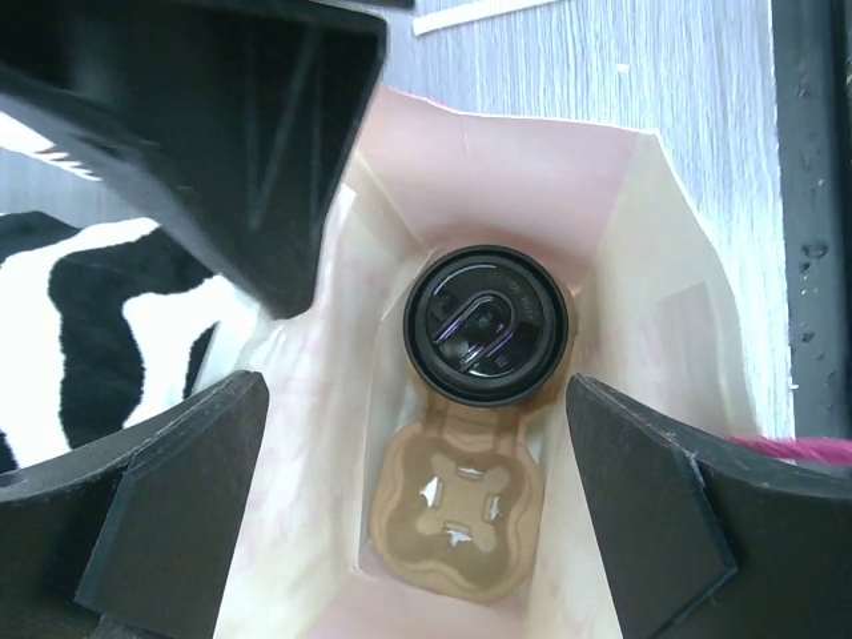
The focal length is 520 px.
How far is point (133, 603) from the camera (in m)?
0.082
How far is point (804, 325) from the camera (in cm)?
34.6
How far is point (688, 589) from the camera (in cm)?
8.3
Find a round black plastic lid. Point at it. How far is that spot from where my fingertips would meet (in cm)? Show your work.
Where the fingertips would meet: pixel (415, 386), depth: about 14.9 cm
Round black plastic lid: pixel (486, 313), depth: about 27.5 cm
Forward = object depth - fingertip depth = 27.5 - 14.9 = 12.6 cm
Right of the fingertips: about 3.4 cm
Down from the fingertips: about -2.3 cm
Straight-line distance = sqrt(forward^2 + right^2 + down^2) = sqrt(12.6^2 + 3.4^2 + (-2.3)^2) = 13.3 cm
